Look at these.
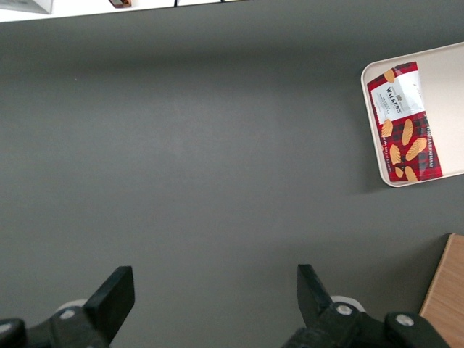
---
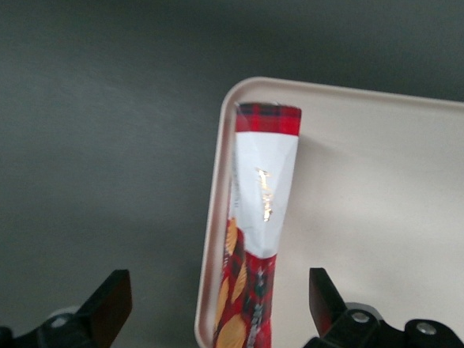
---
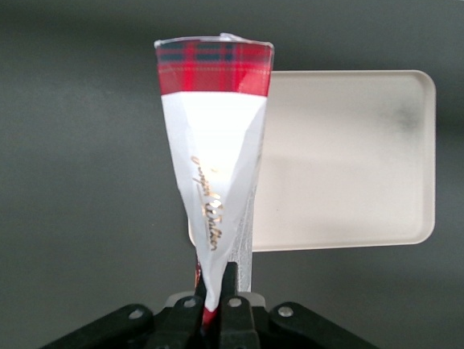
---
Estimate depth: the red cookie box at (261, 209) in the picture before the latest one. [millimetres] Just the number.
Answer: 179
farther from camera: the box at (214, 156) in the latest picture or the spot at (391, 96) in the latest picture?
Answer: spot at (391, 96) in the latest picture
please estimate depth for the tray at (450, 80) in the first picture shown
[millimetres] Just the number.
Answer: 588
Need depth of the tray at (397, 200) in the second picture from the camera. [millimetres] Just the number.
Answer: 282
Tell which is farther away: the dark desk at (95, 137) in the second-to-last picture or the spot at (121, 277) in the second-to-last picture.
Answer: dark desk at (95, 137) in the second-to-last picture
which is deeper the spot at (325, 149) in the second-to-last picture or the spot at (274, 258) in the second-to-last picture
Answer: spot at (325, 149) in the second-to-last picture
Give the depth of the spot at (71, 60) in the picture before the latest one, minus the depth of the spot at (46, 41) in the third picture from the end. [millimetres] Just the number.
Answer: -326
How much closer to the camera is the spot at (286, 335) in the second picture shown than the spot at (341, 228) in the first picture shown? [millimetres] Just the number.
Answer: 311
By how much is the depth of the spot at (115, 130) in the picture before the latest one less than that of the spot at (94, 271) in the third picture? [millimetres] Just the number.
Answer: 181
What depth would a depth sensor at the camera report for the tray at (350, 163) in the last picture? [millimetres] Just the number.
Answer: 475
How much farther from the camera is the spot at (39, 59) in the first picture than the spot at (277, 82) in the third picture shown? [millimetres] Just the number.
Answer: 155
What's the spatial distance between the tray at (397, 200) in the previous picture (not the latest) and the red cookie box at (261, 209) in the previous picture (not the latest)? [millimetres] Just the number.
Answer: 172
